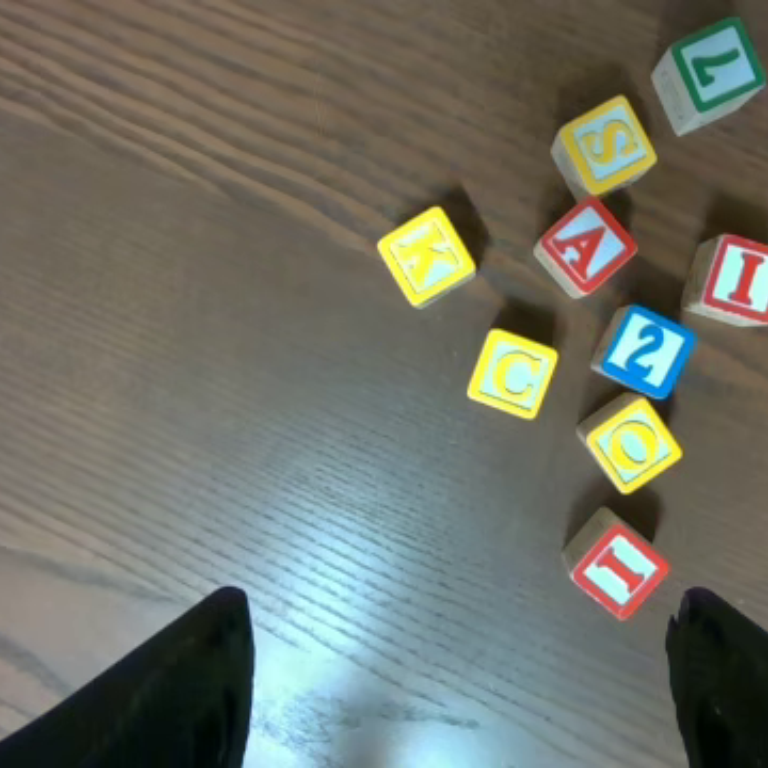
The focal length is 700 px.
**Please work out how wide the yellow block at (423,252) is. No need to be exact.**
Maybe 1 inch.

**Is the breadth of the blue-lettered cube at (647,344) smaller than 0.56 inches? True or false?**
false

**what's the real distance the blue-lettered cube at (647,344) to the yellow block at (423,252)
No need to be exact.**
About 4 inches, straight-line.

